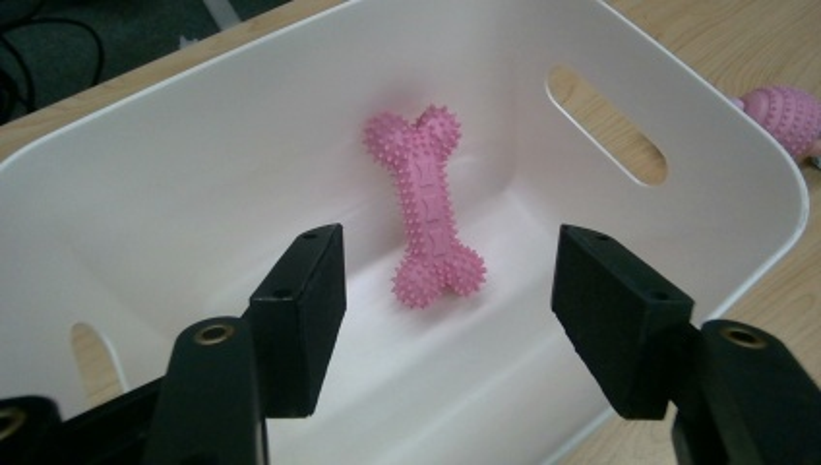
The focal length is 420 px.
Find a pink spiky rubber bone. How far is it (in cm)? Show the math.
Pixel: (426, 208)
Opposite edges: (410, 121), (441, 297)
Apparent size = √((441 − 410)² + (297 − 121)²) = 179 px
Physical size ≈ 10.6 cm
Distance = focal length × physical size / apparent size = 420 × 10.6 / 179 = 24.9 cm
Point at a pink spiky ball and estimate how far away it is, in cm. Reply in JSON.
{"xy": [779, 111], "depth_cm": 28.1}
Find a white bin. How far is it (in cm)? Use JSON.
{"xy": [678, 126], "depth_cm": 17.8}
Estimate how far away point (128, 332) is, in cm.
19.8
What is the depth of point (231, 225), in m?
0.243
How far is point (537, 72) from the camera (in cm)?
23.3
